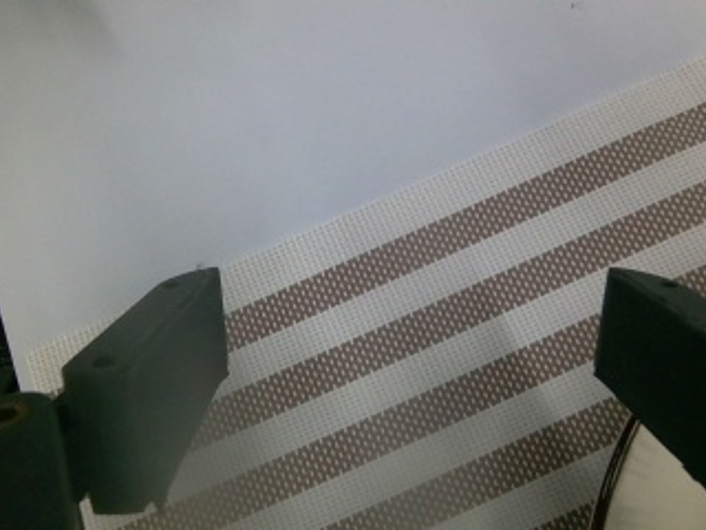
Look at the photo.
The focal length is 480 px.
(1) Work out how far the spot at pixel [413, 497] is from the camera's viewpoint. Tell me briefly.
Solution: About 13.6 centimetres.
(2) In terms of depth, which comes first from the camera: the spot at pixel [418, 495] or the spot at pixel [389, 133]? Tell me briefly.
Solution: Should be the spot at pixel [418, 495].
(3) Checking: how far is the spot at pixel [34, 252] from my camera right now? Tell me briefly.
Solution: I'd say 16.2 centimetres.
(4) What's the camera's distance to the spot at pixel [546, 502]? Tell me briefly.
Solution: It's roughly 13.2 centimetres from the lens.
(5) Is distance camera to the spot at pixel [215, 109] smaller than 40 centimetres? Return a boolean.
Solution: true
